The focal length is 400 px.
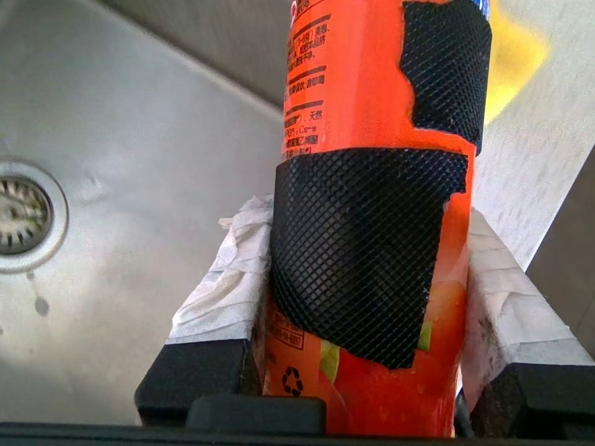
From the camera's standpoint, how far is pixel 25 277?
1.404ft

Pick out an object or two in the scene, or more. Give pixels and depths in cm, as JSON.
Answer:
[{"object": "drain strainer", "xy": [6, 215], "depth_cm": 42.5}, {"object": "steel sink", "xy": [110, 143], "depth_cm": 43.8}, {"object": "upright orange bottle", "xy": [351, 92], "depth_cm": 9.9}]

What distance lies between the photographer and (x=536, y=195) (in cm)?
24.9

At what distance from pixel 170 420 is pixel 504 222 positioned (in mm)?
234

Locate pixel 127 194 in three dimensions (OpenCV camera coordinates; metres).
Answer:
(-0.180, -0.030, 0.440)

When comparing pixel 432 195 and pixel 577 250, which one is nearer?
pixel 432 195

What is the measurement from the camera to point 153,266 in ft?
1.453

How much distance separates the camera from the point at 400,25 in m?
0.096

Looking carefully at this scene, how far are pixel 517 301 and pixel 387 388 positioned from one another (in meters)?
0.037

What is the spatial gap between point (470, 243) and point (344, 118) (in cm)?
5.1

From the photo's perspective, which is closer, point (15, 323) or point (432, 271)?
point (432, 271)

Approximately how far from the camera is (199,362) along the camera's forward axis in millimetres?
81

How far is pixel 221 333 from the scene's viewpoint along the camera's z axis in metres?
0.088

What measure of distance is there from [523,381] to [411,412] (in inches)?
1.24

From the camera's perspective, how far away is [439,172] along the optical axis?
0.313 feet

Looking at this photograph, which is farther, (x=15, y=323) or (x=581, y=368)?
(x=15, y=323)

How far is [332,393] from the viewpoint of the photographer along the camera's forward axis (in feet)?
0.320

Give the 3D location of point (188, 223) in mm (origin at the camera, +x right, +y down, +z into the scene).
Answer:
(-118, 0, 447)
